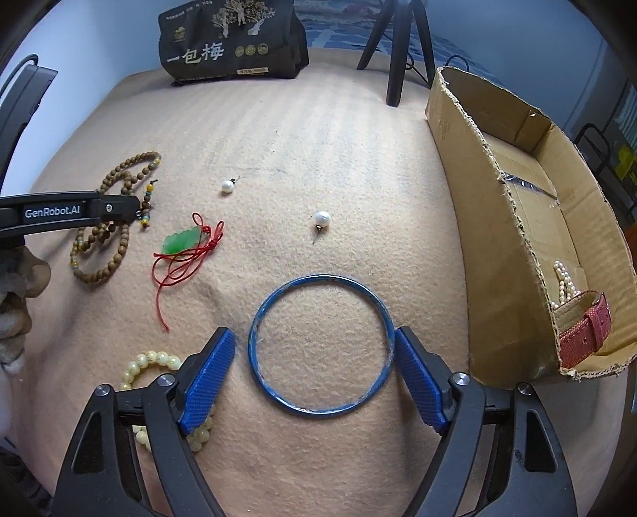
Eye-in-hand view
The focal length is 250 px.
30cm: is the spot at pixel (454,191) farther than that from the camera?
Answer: no
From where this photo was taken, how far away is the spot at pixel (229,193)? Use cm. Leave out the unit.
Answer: 15.4
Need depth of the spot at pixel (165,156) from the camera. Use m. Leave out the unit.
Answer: 0.180
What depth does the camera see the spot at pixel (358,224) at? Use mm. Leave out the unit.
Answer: 141
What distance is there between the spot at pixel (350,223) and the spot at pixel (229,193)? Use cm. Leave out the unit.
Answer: 8.3
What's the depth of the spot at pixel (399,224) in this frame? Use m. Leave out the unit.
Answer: 0.141
